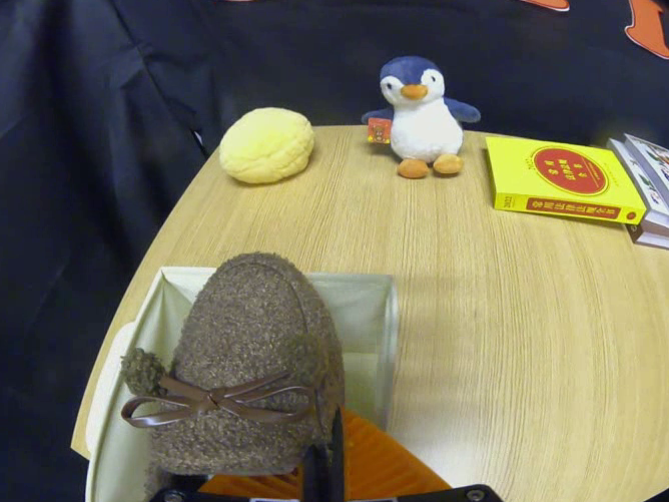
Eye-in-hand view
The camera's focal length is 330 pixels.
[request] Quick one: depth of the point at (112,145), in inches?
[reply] 29.1 inches
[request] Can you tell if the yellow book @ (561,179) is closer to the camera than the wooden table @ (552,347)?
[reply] nope
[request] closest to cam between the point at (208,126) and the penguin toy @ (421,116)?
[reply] the penguin toy @ (421,116)
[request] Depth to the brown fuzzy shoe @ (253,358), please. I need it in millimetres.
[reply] 123 millimetres
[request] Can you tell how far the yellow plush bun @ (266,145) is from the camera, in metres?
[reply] 0.497 metres
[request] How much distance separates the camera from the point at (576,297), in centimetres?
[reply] 34.6 centimetres
